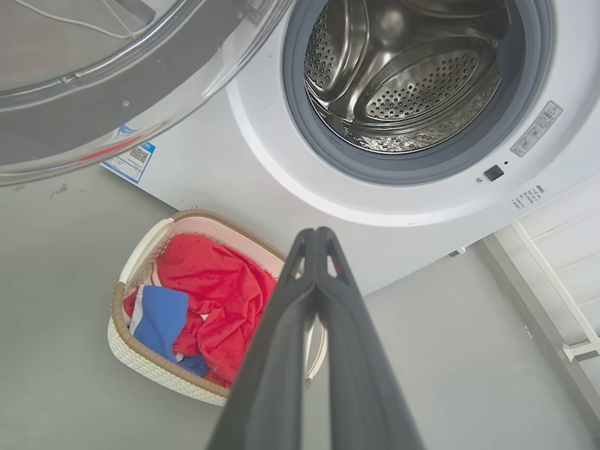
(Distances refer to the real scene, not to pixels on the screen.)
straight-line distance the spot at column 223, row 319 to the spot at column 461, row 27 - 74.8cm
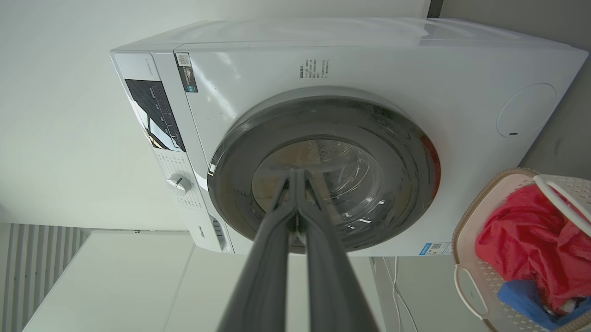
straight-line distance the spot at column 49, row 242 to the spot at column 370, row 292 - 231.5cm
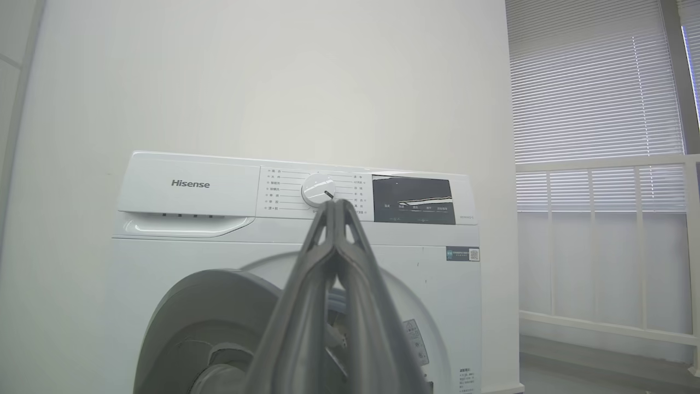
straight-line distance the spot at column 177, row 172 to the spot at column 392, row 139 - 83.9cm
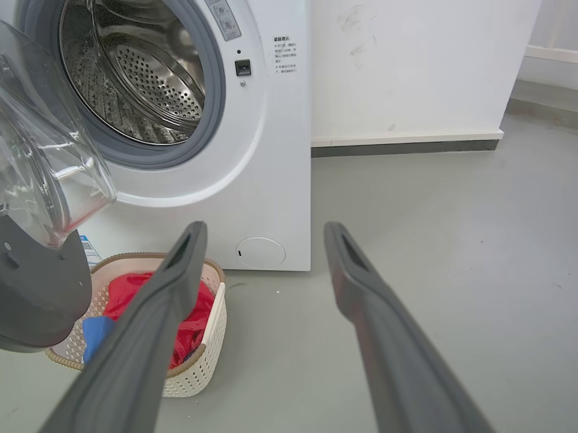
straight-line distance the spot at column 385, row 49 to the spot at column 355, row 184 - 41.9cm
